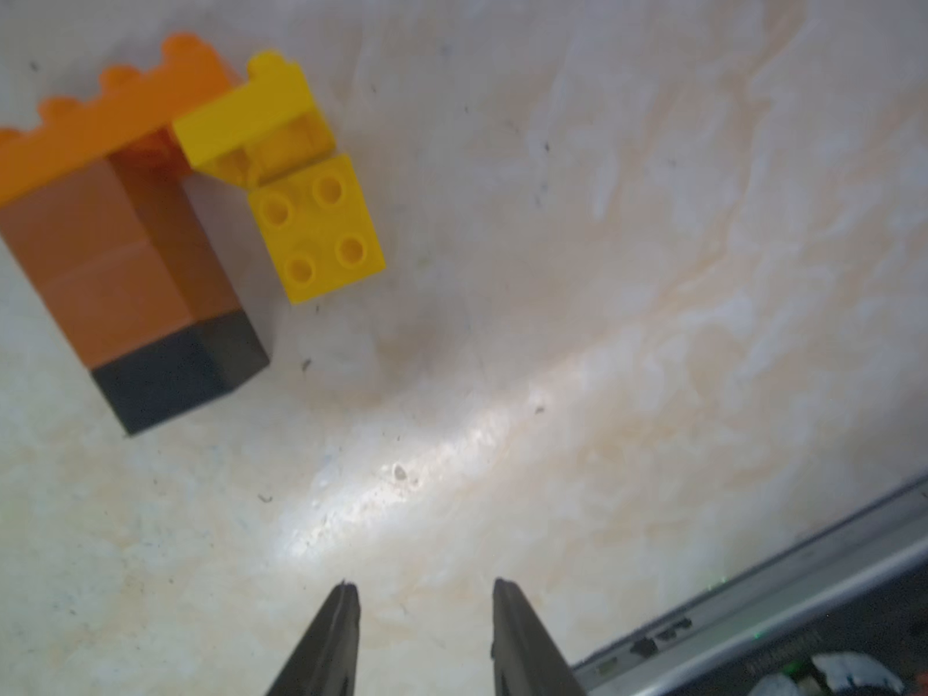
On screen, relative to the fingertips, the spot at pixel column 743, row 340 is higher.
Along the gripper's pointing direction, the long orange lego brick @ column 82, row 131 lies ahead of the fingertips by 3.5 centimetres.
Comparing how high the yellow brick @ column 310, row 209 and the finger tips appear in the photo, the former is higher.
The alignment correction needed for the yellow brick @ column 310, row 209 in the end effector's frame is 3.4 centimetres to the left and 7.6 centimetres up.
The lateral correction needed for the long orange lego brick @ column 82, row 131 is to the left.
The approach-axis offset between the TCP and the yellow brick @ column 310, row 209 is 5.2 centimetres.
